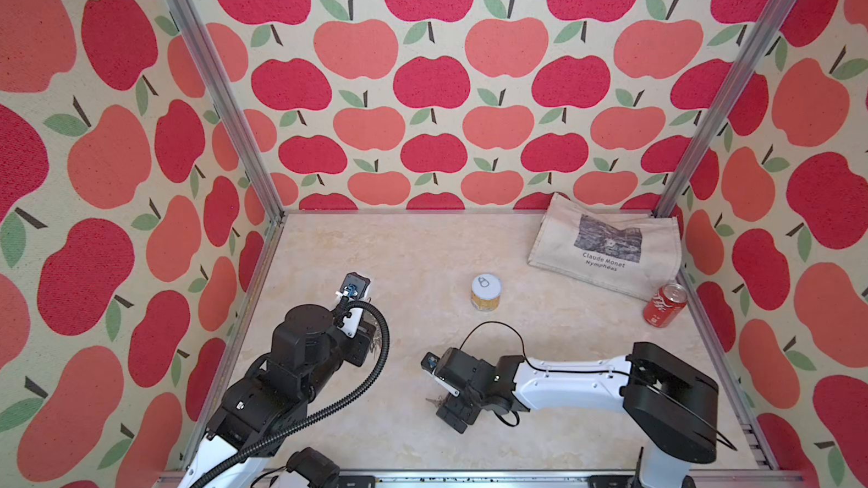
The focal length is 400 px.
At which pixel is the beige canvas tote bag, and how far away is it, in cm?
(565, 240), 106.0 cm
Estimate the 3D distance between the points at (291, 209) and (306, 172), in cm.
15.4
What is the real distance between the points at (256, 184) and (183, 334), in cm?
48.9
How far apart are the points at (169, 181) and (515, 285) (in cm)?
81.8
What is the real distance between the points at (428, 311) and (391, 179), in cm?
42.0
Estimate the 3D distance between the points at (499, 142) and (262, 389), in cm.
87.0
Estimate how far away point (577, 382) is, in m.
0.531
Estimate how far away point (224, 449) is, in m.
0.439
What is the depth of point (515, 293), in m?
1.051
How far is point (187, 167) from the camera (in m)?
0.873
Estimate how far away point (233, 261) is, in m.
1.046
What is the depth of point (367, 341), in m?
0.597
